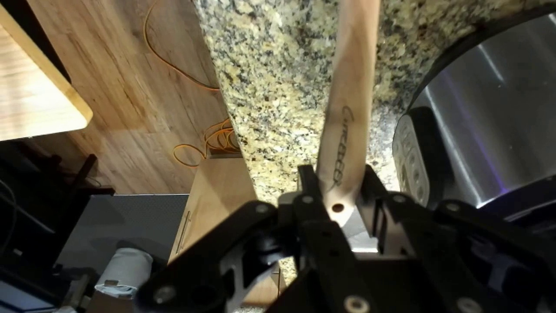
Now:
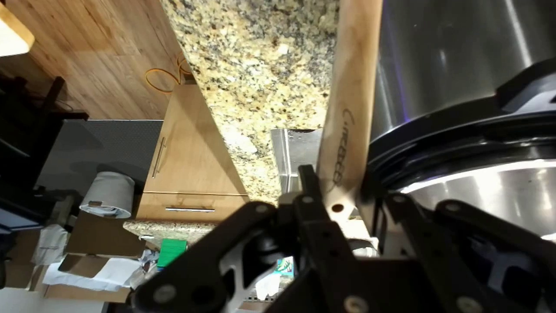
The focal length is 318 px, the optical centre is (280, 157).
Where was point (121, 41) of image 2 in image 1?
[153, 120]
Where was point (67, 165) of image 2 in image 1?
[88, 241]
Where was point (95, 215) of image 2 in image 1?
[109, 296]
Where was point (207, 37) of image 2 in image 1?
[259, 109]
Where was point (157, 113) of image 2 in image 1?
[181, 187]
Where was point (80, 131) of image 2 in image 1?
[105, 206]
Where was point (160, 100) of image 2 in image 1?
[185, 174]
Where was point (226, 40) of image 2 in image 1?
[277, 111]
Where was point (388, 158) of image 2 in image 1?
hidden
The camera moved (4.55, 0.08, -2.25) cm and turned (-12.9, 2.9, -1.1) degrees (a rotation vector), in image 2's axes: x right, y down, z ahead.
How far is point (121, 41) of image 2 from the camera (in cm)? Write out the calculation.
In image 1: (153, 120)
Lens distortion: small
With the camera's turn undone = (153, 120) rotated by (12.9, -2.9, 1.1) degrees = (128, 40)
Shift in x = 128 - 121 = 7 px, too small to triangulate
Depth by eye ≈ 157.6 cm
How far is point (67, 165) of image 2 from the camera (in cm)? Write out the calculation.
In image 1: (88, 241)
Lens distortion: small
With the camera's turn undone = (88, 241) rotated by (12.9, -2.9, 1.1) degrees = (71, 165)
Shift in x = 71 - 67 = 4 px, too small to triangulate
Depth by eye ≈ 298.9 cm
